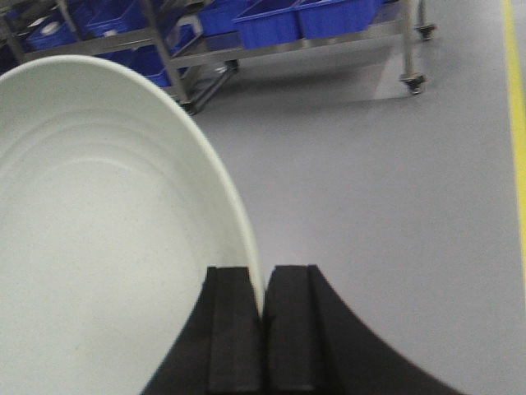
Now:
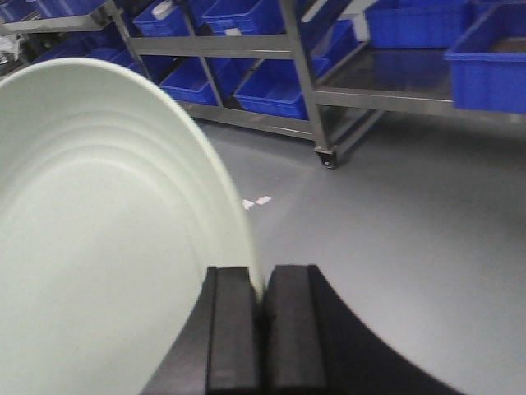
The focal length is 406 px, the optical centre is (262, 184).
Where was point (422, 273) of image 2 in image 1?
[405, 222]
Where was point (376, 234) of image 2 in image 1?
[368, 193]
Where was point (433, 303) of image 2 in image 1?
[412, 244]
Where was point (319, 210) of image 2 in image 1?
[319, 174]
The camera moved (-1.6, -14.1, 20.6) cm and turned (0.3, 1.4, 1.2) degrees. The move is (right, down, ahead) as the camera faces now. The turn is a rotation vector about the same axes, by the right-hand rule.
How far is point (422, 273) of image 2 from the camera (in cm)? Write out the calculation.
In image 1: (405, 222)
Lens distortion: small
Without the rotation = (405, 222) rotated by (-0.3, -1.4, -1.2) degrees = (395, 221)
Disparity in y = 221 - 273 = -52 px
Pixels from centre = 221 - 184 = 37 px
Depth = (focal length * move down - pixels from centre * move ahead) / disparity = (406 * (-14.1) - 37 * 20.6) / (-52) = (-5724.6 - 762.2) / (-52) = -6486.8 / (-52) = 124.7 cm
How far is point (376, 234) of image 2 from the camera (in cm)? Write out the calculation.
In image 1: (368, 193)
Lens distortion: small
Without the rotation = (368, 193) rotated by (-0.3, -1.4, -1.2) degrees = (358, 193)
Disparity in y = 193 - 234 = -41 px
Pixels from centre = 193 - 184 = 9 px
Depth = (focal length * move down - pixels from centre * move ahead) / disparity = (406 * (-14.1) - 9 * 20.6) / (-41) = (-5724.6 - 185.4) / (-41) = -5910 / (-41) = 144.1 cm
